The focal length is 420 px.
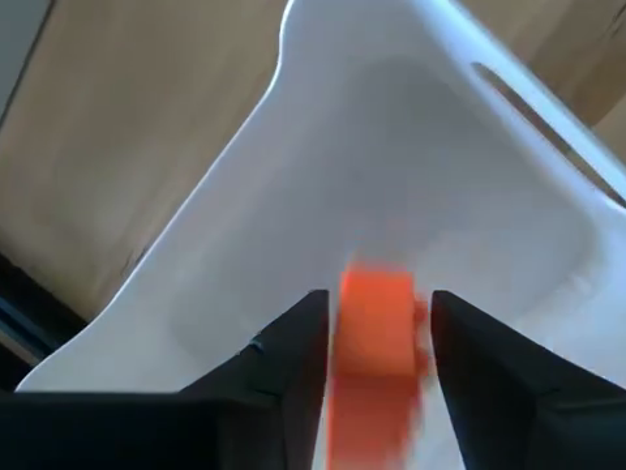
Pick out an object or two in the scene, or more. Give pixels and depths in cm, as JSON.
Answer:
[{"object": "white bin", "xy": [514, 222], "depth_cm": 16.8}, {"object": "orange block", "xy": [377, 313], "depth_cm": 10.6}]

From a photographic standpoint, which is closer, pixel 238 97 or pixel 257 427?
pixel 257 427

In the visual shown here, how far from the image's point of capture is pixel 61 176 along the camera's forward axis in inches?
8.58

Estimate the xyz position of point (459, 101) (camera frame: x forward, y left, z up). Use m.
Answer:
(0.161, -0.057, 0.052)

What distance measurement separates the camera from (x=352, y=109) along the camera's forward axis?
0.566ft

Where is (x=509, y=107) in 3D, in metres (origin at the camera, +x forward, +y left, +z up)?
(0.156, -0.075, 0.049)

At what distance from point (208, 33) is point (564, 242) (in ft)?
0.56

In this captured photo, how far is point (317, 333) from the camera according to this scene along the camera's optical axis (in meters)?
0.08

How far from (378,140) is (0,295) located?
0.688ft

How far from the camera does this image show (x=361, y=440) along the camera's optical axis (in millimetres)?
98

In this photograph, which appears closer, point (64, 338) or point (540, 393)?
point (540, 393)

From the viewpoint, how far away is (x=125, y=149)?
0.20 m

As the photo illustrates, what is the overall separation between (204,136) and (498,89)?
0.410 feet

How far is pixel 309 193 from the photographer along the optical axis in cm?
18.7

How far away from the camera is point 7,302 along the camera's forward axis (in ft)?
0.76

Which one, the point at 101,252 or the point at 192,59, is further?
the point at 101,252

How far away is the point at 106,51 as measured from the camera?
19.3 cm

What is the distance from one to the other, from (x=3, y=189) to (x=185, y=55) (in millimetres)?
126
